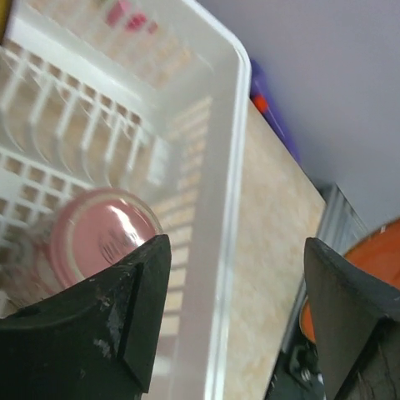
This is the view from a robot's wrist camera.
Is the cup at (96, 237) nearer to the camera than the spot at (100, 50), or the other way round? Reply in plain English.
Of the spot at (100, 50) and the cup at (96, 237), nearest the camera position is the cup at (96, 237).
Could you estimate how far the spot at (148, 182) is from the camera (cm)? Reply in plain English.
The estimated depth of the spot at (148, 182) from the camera is 38.4 cm.
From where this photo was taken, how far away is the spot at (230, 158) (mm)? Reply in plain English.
The distance between the lens and the spot at (230, 158) is 333 mm.
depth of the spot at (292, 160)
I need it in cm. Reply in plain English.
The spot at (292, 160) appears at a camera distance of 68.3 cm.
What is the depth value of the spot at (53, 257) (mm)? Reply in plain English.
The camera is separated from the spot at (53, 257) by 230 mm.
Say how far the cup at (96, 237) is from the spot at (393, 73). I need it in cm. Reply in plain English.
Measured in 3D, the distance from the cup at (96, 237) to the spot at (393, 73) is 55.5 cm.
